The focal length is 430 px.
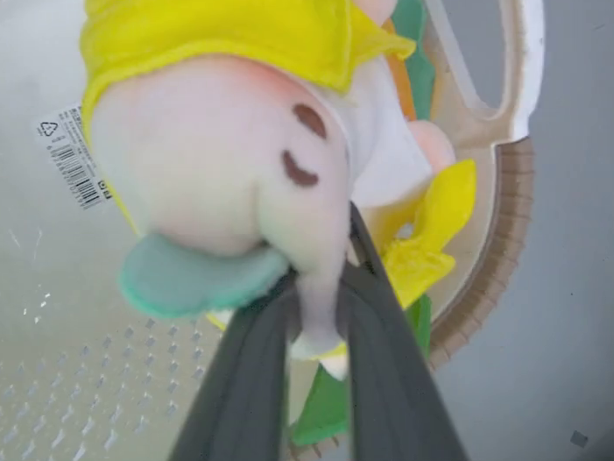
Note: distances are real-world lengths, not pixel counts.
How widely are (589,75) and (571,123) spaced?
4.3 cm

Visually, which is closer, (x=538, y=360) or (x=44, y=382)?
(x=44, y=382)

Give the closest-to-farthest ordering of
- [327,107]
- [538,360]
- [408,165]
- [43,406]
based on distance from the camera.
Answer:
[327,107] → [408,165] → [43,406] → [538,360]

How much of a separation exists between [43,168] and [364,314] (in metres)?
0.247

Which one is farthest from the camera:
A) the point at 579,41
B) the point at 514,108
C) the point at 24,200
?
the point at 579,41

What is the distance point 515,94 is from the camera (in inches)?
5.28

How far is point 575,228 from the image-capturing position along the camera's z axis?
35.3 cm

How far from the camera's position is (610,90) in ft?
1.115

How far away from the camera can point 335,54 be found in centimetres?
8.6

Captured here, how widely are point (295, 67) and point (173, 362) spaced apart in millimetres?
183

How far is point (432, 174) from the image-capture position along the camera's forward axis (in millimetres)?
119

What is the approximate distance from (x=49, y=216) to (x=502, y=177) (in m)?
0.247

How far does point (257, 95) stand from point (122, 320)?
0.748 ft

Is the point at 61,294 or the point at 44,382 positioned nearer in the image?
the point at 44,382

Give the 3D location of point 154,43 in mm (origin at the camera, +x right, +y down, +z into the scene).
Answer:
(-30, -37, 83)

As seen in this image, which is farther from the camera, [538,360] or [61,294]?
[538,360]

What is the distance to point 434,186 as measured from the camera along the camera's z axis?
4.62 inches

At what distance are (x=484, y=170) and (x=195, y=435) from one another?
13.4cm

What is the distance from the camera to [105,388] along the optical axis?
0.739 ft

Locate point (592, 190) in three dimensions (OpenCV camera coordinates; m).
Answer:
(0.243, -0.033, 0.351)

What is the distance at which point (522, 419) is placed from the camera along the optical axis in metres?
0.368

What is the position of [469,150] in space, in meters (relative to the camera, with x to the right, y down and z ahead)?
(0.061, -0.030, 0.157)

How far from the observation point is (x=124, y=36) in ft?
0.275
